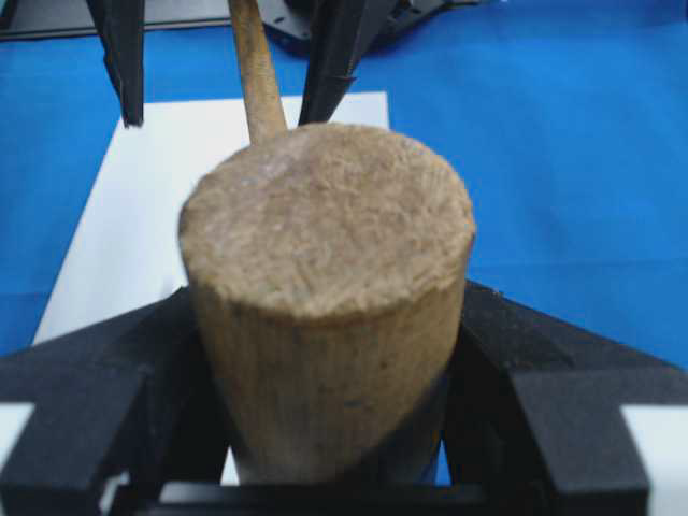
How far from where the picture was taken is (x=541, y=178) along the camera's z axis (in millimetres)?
494

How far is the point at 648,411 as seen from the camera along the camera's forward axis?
0.287ft

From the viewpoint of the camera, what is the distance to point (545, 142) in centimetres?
52.2

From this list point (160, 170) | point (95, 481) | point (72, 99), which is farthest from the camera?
point (72, 99)

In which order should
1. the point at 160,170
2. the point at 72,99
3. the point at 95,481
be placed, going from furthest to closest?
the point at 72,99
the point at 160,170
the point at 95,481

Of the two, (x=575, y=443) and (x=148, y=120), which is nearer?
(x=575, y=443)

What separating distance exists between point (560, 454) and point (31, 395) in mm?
70

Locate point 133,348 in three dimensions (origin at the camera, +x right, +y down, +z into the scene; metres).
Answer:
(-0.034, 0.016, 0.117)

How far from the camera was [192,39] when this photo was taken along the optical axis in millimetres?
666

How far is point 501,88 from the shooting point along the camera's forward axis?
1.884 ft

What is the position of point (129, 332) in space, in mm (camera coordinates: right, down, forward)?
(-34, 13, 117)

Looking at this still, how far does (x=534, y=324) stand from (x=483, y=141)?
42.9cm

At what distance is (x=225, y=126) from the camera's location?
558 millimetres

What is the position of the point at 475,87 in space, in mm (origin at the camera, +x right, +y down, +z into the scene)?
(121, -141, 578)

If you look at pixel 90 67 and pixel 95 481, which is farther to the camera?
pixel 90 67

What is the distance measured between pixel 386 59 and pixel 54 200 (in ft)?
1.01

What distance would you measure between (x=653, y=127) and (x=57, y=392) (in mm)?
532

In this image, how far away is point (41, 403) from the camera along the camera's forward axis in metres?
0.09

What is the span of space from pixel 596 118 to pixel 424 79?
0.480 feet

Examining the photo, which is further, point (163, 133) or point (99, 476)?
point (163, 133)

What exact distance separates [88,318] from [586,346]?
8.1 cm

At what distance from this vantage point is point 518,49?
2.015 feet

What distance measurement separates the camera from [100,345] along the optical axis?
106 millimetres
